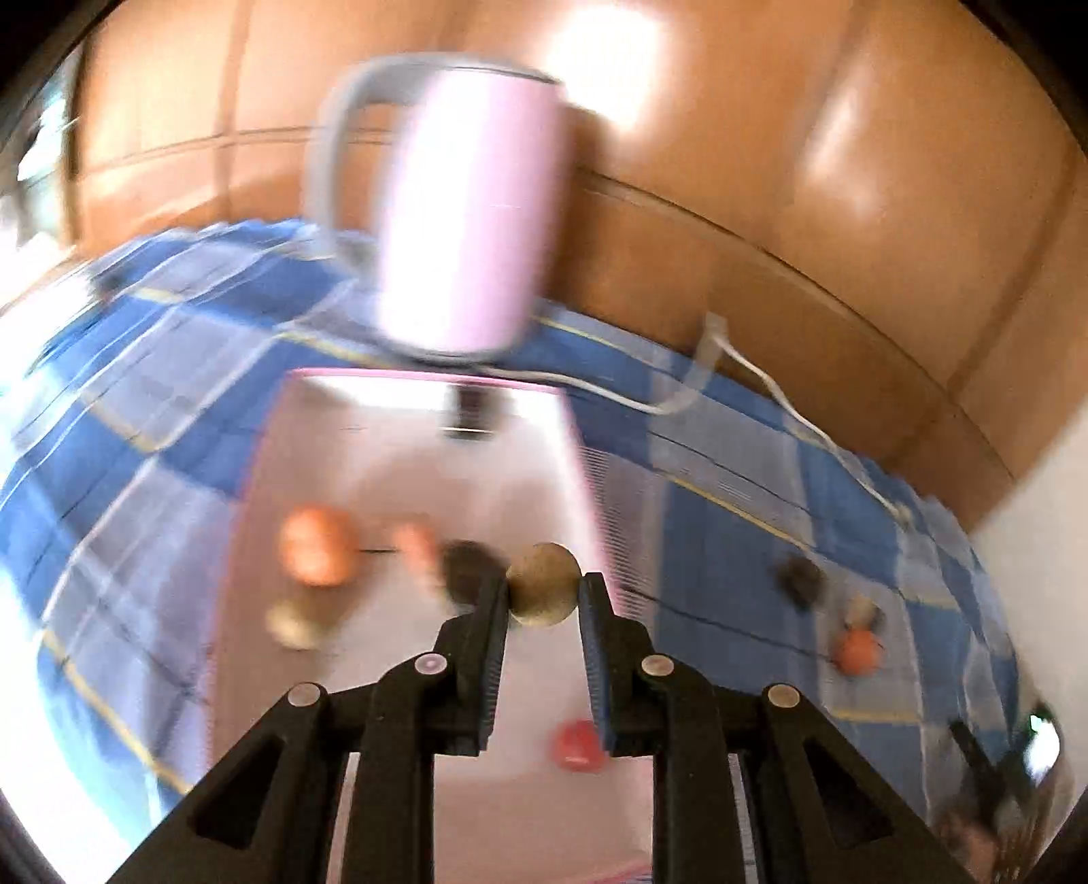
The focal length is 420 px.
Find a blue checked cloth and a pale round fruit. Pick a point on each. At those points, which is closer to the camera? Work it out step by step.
Blue checked cloth: at (723, 508), depth ~ 31.4 cm
Pale round fruit: at (542, 578), depth ~ 11.3 cm
Comparison: 11.3 < 31.4
Closer to the camera: pale round fruit
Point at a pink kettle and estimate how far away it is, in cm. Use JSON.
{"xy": [474, 185], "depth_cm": 22.5}
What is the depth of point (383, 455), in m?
0.252
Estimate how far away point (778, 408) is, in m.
0.440
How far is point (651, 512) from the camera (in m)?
0.284
